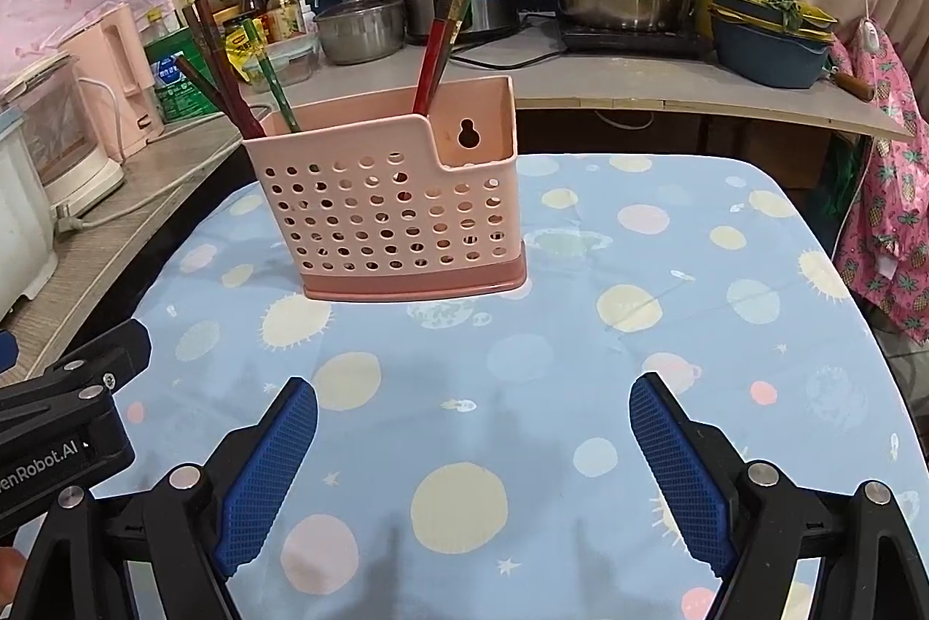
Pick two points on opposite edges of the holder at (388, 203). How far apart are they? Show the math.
Actual size ≈ 15.9 cm
Edges: (375, 91), (401, 301)
Size in the image = √((401 - 375)² + (301 - 91)²) = 212 px
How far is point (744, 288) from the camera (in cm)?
30.5
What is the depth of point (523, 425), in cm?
25.1
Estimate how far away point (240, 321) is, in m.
0.345
